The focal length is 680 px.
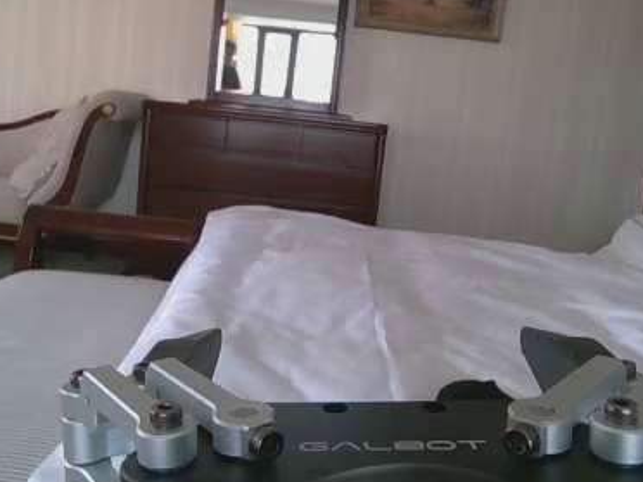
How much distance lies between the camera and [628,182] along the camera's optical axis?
378.2 centimetres

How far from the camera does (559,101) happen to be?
3.690 m

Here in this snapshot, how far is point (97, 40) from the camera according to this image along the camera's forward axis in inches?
140.16

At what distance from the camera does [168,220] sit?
1.782 metres

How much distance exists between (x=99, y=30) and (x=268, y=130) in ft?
3.783

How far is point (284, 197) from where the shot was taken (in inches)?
128.48

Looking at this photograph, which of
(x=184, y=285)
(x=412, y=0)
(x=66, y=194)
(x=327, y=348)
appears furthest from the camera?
(x=412, y=0)

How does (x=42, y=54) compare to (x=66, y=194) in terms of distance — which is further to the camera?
(x=42, y=54)

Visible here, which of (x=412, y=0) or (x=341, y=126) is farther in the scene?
(x=412, y=0)

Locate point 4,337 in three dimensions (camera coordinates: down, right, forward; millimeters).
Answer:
(170, -562, 1232)

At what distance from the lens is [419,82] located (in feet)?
11.980

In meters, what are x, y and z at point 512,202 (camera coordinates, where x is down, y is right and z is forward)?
(-0.215, 1.068, 3.787)

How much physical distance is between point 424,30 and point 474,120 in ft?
1.843

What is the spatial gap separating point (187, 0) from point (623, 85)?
2.423m

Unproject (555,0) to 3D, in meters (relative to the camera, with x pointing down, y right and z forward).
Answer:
(-1.309, 1.277, 3.590)

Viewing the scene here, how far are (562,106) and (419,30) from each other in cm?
90.4

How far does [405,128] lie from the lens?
3.696 meters

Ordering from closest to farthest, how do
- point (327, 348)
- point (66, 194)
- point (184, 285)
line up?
point (327, 348) → point (184, 285) → point (66, 194)

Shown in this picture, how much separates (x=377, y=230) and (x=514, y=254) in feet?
1.131

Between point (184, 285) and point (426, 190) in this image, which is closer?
point (184, 285)

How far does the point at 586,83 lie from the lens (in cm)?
367.6

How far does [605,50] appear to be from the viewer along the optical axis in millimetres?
3646

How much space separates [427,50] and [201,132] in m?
1.323
